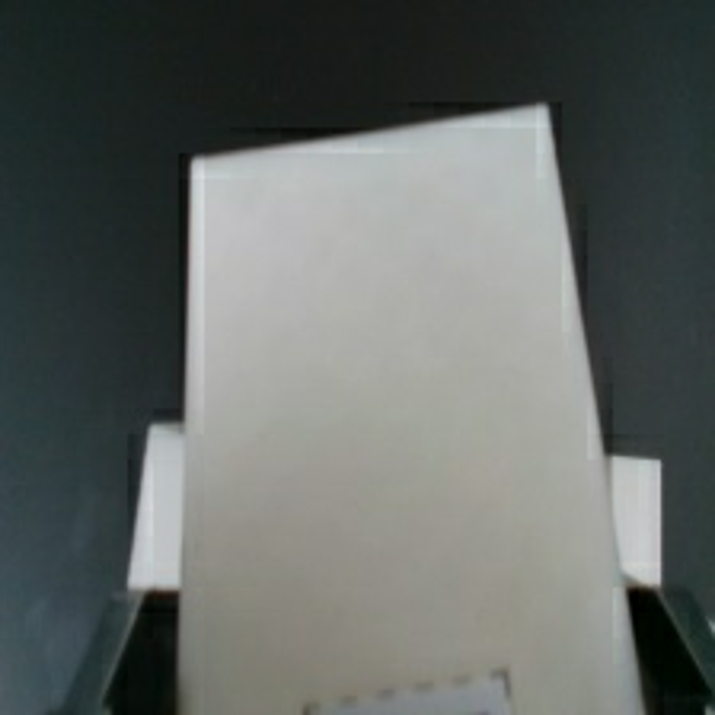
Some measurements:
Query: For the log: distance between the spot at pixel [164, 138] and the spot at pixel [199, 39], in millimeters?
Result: 33
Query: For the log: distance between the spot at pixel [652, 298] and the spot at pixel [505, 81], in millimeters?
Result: 92
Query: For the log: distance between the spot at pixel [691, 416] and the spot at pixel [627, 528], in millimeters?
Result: 57
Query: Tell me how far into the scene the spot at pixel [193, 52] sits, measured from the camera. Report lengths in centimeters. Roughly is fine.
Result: 25
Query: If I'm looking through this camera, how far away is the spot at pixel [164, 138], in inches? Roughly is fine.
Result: 10
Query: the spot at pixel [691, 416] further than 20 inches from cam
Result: No
